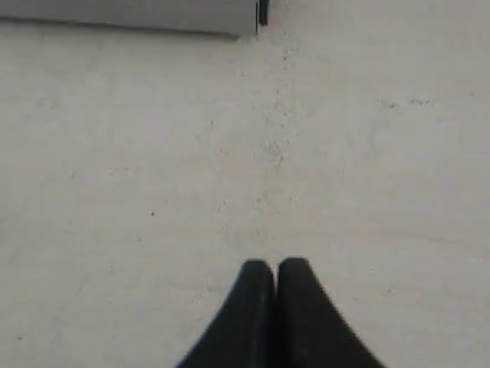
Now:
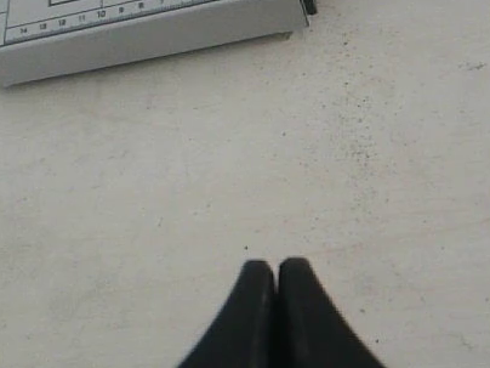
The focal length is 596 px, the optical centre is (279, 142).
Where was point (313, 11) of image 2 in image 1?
[264, 23]
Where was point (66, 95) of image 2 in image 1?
[8, 37]
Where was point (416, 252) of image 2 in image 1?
[305, 248]
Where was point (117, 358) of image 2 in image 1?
[0, 291]
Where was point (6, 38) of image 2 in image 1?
out of view
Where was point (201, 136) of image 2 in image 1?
[134, 106]
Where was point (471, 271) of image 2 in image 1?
[348, 273]
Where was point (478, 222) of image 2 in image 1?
[363, 234]
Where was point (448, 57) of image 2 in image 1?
[368, 92]
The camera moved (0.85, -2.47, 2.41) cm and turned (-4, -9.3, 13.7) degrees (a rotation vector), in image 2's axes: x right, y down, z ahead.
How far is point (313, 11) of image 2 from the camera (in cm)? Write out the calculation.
Match in image 1: (264, 23)
Lens distortion: small
Without the rotation = (264, 23) rotated by (4, 9.3, -13.7) degrees = (327, -26)
Shift in y = -26 - 11 = -37 px
Pixels from centre = -26 - 142 = -168 px
Depth = (focal length × move down - pixels from centre × move ahead) / shift = (596 × (-2.47) - (-168) × 2.41) / (-37) = (-1472.12 - (-404.88)) / (-37) = -1067.24 / (-37) = 28.8 cm
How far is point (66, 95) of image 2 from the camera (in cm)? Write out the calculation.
Match in image 1: (8, 37)
Lens distortion: small
Without the rotation = (8, 37) rotated by (4, 9.3, -13.7) degrees = (94, 55)
Shift in y = 55 - 95 = -40 px
Pixels from centre = 55 - 142 = -87 px
Depth = (focal length × move down - pixels from centre × move ahead) / shift = (596 × (-2.47) - (-87) × 2.41) / (-40) = (-1472.12 - (-209.67)) / (-40) = -1262.45 / (-40) = 31.6 cm
